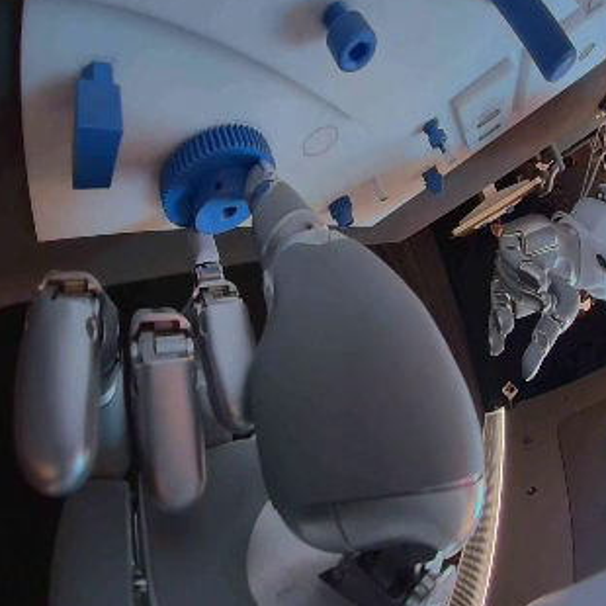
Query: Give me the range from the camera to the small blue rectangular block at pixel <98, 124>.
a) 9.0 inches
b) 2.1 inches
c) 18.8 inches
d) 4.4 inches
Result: b
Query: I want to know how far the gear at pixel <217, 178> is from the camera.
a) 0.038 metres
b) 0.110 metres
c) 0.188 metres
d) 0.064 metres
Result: b
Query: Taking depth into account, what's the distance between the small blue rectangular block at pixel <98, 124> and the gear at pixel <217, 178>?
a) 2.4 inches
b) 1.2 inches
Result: a
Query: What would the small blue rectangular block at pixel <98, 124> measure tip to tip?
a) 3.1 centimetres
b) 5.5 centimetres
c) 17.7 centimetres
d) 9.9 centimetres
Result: a
